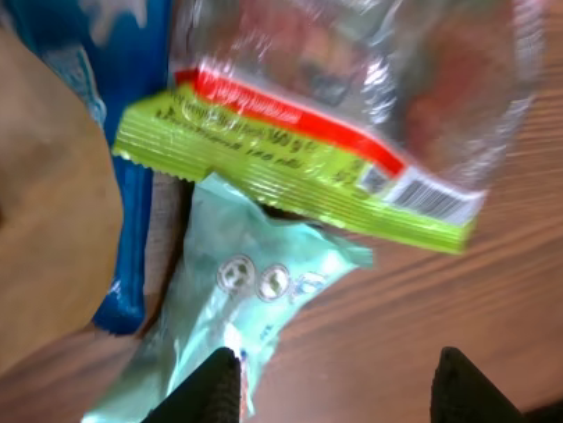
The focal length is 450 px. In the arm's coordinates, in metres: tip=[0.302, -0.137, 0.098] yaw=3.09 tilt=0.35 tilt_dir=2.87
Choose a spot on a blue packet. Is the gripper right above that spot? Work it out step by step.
Blue packet: pixel (85, 9)
Where the gripper would land: (256, 208)
Error right in the image ≈ -0.037 m
Error up in the image ≈ 0.065 m
Image right, in the arm's axes = (cos(yaw), sin(yaw)) = (cos(3.09), sin(3.09)) = (-0.999, 0.052)
Image up, in the arm's axes = (-sin(yaw), cos(yaw)) = (-0.052, -0.999)
Move = error right · image right + error up · image up = -0.037 · (-0.999, 0.052) + 0.065 · (-0.052, -0.999) = (0.034, -0.067) m
Goal = tip + move = (0.302, -0.137) + (0.034, -0.067) = (0.336, -0.204) m
Distance to move = √(0.034² + (-0.067)²) = 0.075 m
Lined up (within 0.02 m)? 0.075 ≥ 0.02, so no
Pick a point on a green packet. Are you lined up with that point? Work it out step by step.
Green packet: pixel (262, 262)
Where the gripper would land: (256, 208)
Error right in the image ≈ 0.000 m
Error up in the image ≈ -0.019 m
Image right, in the arm's axes = (cos(yaw), sin(yaw)) = (cos(3.09), sin(3.09)) = (-0.999, 0.052)
Image up, in the arm's axes = (-sin(yaw), cos(yaw)) = (-0.052, -0.999)
Move = error right · image right + error up · image up = 0.000 · (-0.999, 0.052) + (-0.019) · (-0.052, -0.999) = (0.001, 0.019) m
Goal = tip + move = (0.302, -0.137) + (0.001, 0.019) = (0.303, -0.118) m
Distance to move = √(0.001² + 0.019²) = 0.019 m
Lined up (within 0.02 m)? 0.019 < 0.02, so yes
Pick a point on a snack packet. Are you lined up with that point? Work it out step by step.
Snack packet: pixel (353, 64)
Where the gripper would land: (256, 208)
Error right in the image ≈ 0.033 m
Error up in the image ≈ 0.047 m
Image right, in the arm's axes = (cos(yaw), sin(yaw)) = (cos(3.09), sin(3.09)) = (-0.999, 0.052)
Image up, in the arm's axes = (-sin(yaw), cos(yaw)) = (-0.052, -0.999)
Move = error right · image right + error up · image up = 0.033 · (-0.999, 0.052) + 0.047 · (-0.052, -0.999) = (-0.035, -0.045) m
Goal = tip + move = (0.302, -0.137) + (-0.035, -0.045) = (0.267, -0.182) m
Distance to move = √((-0.035)² + (-0.045)²) = 0.057 m
Lined up (within 0.02 m)? 0.057 ≥ 0.02, so no
